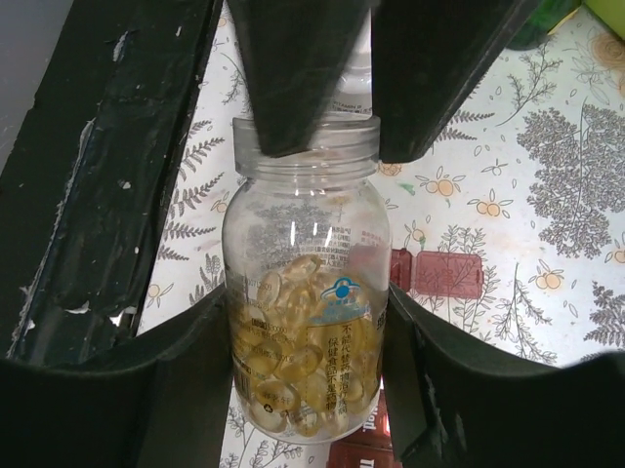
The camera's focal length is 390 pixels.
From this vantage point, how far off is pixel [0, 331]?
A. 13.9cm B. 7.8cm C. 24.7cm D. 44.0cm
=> C
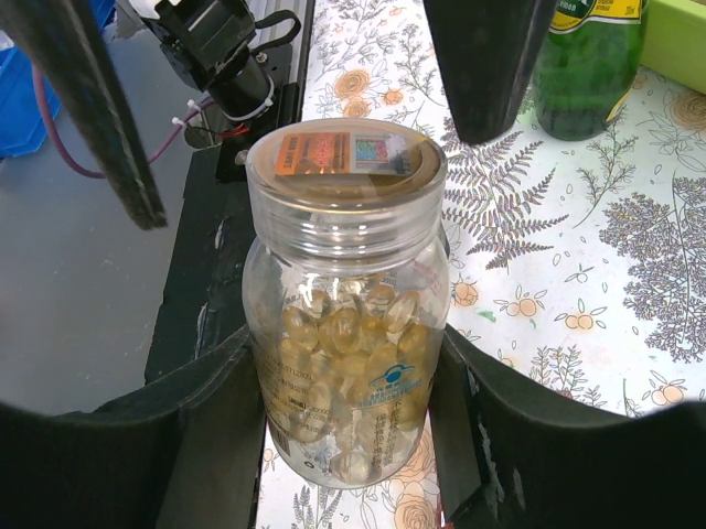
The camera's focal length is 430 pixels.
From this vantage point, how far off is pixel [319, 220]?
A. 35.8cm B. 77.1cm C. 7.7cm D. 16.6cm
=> C
